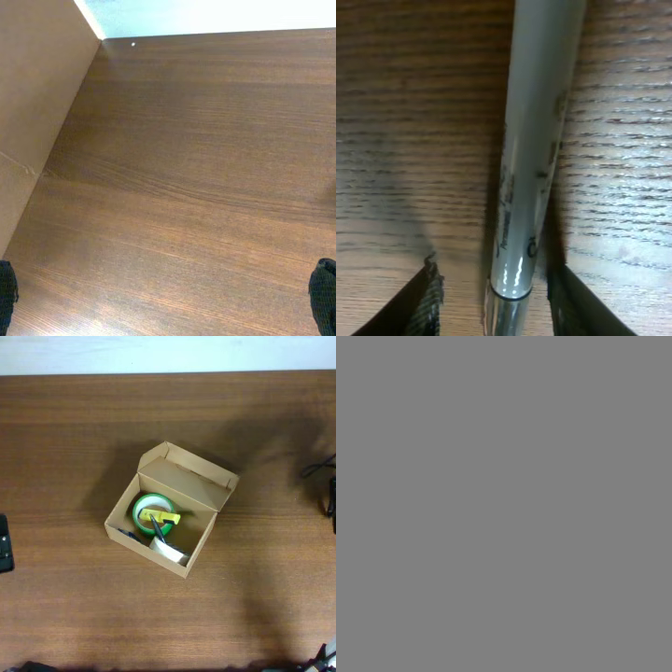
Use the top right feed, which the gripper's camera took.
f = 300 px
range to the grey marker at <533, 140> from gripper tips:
2in
